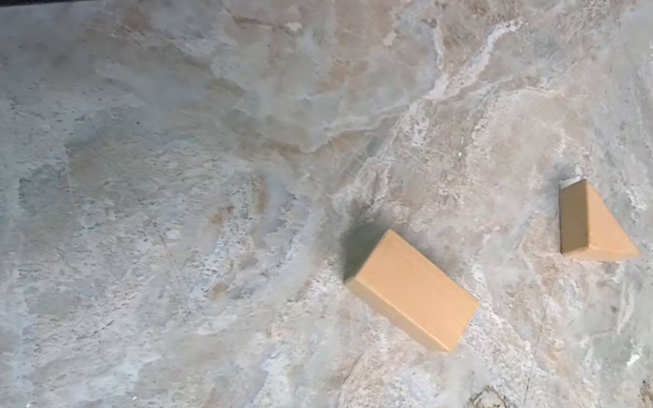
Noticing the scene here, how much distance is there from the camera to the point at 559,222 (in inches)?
11.53

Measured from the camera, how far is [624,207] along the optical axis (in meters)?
0.303

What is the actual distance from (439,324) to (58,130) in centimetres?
18.8

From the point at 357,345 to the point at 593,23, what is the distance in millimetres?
264

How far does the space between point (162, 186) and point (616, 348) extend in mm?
266

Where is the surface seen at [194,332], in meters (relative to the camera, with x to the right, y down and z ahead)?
(-0.055, 0.055, 0.255)

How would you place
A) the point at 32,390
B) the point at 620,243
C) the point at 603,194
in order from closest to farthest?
the point at 32,390
the point at 620,243
the point at 603,194

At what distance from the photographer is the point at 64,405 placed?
0.797 ft

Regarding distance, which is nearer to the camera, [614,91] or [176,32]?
[176,32]

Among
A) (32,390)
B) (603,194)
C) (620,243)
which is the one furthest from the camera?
(603,194)

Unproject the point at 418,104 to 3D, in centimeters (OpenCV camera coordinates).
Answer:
(5.5, -5.4, 29.7)

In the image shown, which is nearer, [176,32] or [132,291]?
[132,291]

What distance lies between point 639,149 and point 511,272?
137mm

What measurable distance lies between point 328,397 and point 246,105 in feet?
0.469

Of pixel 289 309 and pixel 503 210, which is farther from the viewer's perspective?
pixel 503 210

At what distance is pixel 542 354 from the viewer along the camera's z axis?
10.77 inches

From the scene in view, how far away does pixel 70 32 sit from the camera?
27.8 centimetres

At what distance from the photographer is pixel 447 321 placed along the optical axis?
0.242 m

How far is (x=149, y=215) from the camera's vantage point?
26.4 cm

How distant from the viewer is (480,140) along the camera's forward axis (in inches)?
11.70

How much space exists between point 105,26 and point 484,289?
224mm

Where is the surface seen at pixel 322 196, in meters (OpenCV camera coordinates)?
(0.001, -0.003, 0.277)

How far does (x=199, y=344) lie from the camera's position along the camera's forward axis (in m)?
0.254
